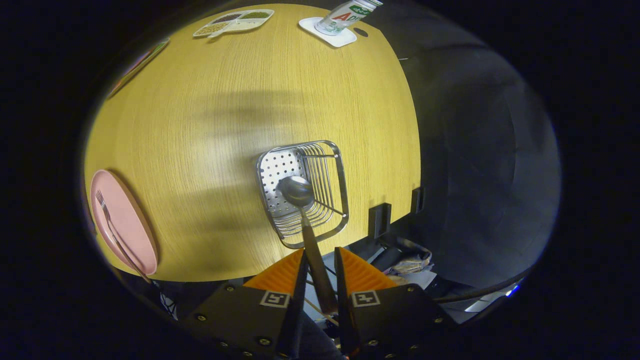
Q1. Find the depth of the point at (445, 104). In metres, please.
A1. About 0.386 meters.

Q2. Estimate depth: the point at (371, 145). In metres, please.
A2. About 0.319 meters.

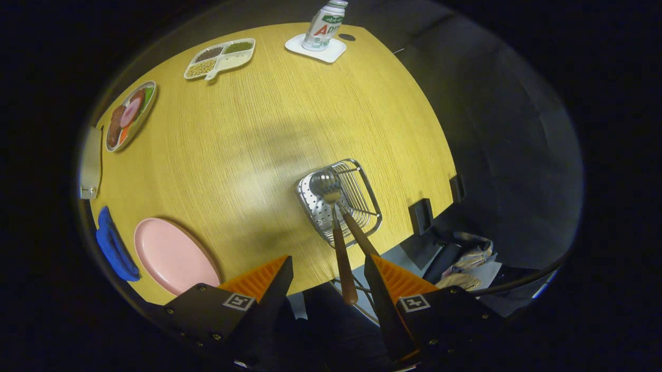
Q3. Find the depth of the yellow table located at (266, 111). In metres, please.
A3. About 0.261 meters.

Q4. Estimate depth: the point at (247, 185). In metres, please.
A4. About 0.251 meters.

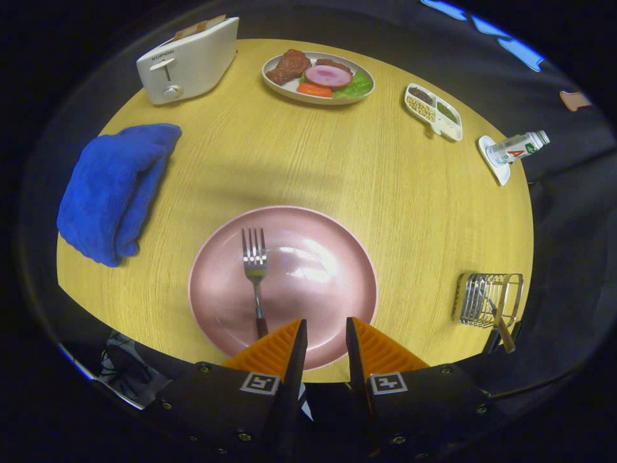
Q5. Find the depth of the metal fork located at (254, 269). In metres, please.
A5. About 0.219 meters.

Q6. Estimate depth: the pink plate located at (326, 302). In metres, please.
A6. About 0.227 meters.

